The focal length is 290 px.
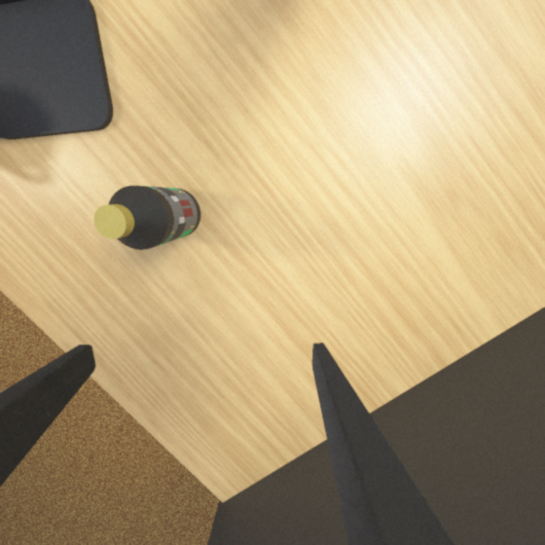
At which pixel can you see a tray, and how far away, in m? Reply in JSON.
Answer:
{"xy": [52, 69], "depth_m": 0.367}

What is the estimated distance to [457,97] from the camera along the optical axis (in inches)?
13.23

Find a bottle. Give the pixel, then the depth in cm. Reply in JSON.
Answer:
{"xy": [148, 216], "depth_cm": 28.3}

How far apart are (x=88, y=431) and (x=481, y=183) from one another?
1.747 meters

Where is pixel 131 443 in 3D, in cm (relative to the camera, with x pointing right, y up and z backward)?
(-66.0, -80.1, -137.4)

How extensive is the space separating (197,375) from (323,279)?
0.820 ft

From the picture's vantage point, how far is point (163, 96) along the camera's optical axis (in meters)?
0.365

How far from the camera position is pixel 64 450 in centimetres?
142.5

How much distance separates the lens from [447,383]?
395 millimetres

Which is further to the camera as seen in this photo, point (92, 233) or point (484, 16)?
point (92, 233)

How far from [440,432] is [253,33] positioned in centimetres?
51.7

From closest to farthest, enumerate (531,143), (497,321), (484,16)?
(484,16)
(531,143)
(497,321)

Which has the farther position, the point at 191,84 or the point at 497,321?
the point at 497,321

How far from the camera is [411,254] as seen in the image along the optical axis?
385 millimetres

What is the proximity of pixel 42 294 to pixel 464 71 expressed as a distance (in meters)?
0.640

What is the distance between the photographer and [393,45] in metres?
0.329

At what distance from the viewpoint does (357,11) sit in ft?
1.065

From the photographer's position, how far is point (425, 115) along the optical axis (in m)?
0.344

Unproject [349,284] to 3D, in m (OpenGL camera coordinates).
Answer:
(0.106, -0.017, -0.403)
